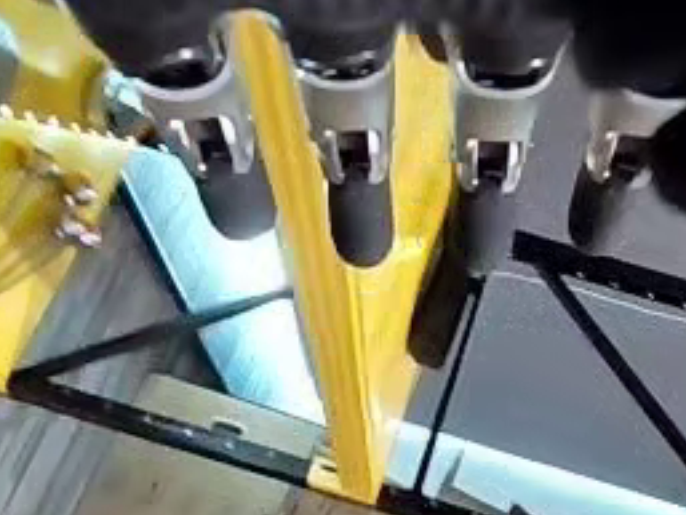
### The spot at pixel [254, 33] — depth in cm? Tell me briefly.
36 centimeters or so.

### In the actual world, the spot at pixel [254, 33] is how far from the spot at pixel [372, 62] in cm? Answer in a sentence.
They're about 24 centimeters apart.

### What distance separates the spot at pixel [238, 212] from the camera in cm? Tell me briefly.
17 centimeters from the camera.

